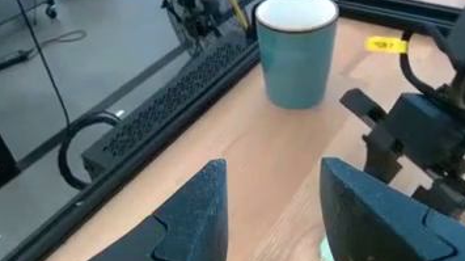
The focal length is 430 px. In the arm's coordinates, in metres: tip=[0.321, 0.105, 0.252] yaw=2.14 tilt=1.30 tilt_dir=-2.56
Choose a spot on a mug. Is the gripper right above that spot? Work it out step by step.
Mug: pixel (296, 50)
Spot straight below the gripper: below the picture
Offset right in the picture ≈ 0.052 m
Offset up in the picture ≈ 0.329 m
Picture right, in the arm's axes = (cos(yaw), sin(yaw)) = (cos(2.14), sin(2.14)) = (-0.539, 0.842)
Picture up, in the arm's axes = (-sin(yaw), cos(yaw)) = (-0.842, -0.539)
Move = offset right · picture right + offset up · picture up = 0.052 · (-0.539, 0.842) + 0.329 · (-0.842, -0.539) = (-0.305, -0.134) m
Target = tip + move = (0.321, 0.105) + (-0.305, -0.134) = (0.016, -0.029) m
Length of the move = √((-0.305)² + (-0.134)²) = 0.333 m
Lined up (within 0.02 m)? 0.333 ≥ 0.02, so no
